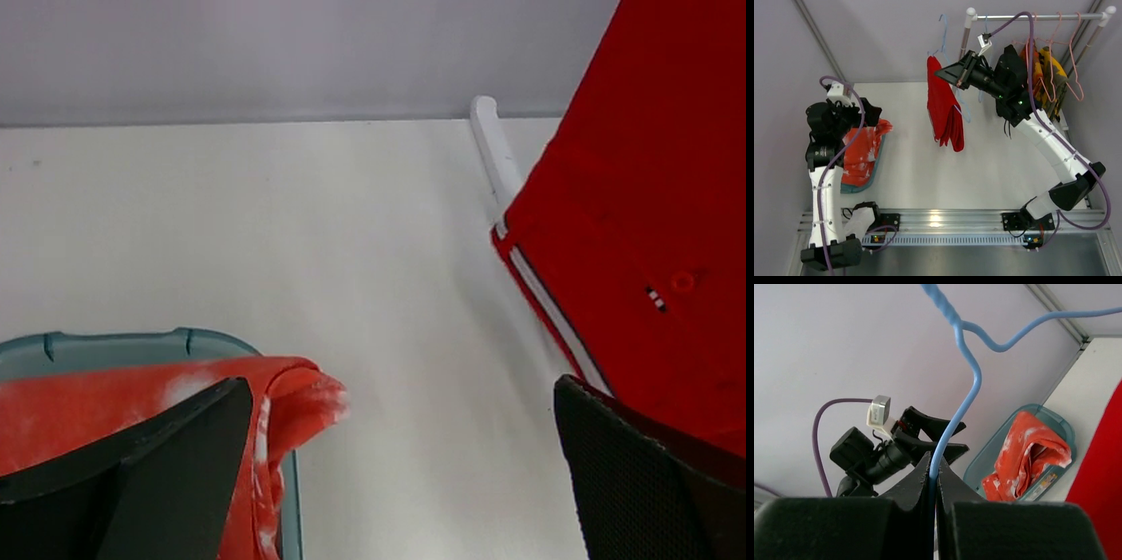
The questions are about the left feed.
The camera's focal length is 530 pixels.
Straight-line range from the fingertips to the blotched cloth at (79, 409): 27 cm.
